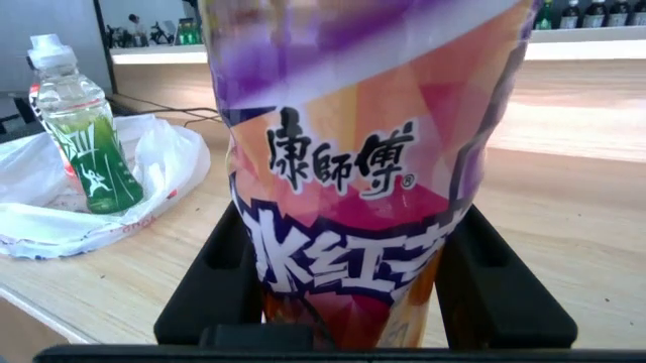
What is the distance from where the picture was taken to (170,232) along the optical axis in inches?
16.51

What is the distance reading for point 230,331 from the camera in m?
0.063

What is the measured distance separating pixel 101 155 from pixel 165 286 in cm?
19.0

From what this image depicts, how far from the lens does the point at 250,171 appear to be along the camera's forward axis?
0.069 m

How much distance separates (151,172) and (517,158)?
0.514m

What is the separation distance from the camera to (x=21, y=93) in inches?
29.67

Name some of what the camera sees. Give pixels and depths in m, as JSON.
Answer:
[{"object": "green bottle", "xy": [86, 141], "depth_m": 0.391}, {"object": "bag", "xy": [40, 217], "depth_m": 0.397}, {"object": "labelled bottle", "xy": [363, 171], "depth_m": 0.063}]

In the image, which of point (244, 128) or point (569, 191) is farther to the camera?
point (569, 191)

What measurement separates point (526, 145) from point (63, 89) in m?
0.600

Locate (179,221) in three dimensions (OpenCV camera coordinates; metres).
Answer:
(-0.186, 0.052, 0.437)

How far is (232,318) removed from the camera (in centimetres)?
6.9

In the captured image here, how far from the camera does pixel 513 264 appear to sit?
81mm

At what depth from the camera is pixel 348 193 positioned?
6.5cm

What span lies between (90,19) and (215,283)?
849mm

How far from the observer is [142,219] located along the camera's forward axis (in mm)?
391

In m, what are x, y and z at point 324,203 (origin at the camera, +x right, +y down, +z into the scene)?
(0.001, 0.004, 0.066)

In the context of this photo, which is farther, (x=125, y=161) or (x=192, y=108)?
(x=192, y=108)
